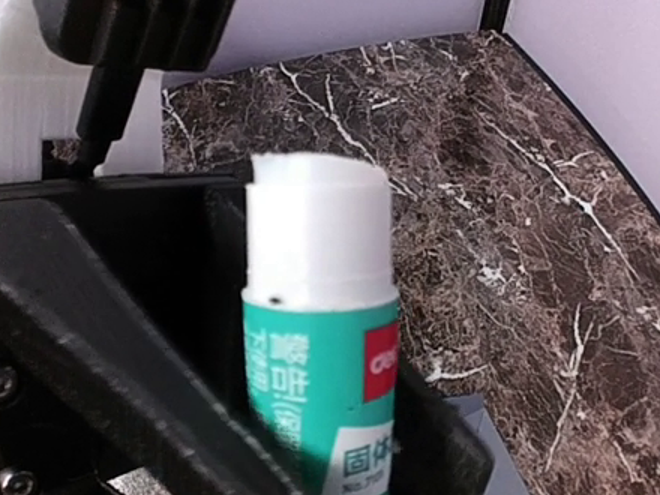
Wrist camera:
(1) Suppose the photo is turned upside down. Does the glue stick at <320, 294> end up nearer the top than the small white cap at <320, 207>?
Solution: Yes.
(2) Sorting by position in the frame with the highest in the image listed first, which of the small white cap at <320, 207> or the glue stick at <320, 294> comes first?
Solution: The small white cap.
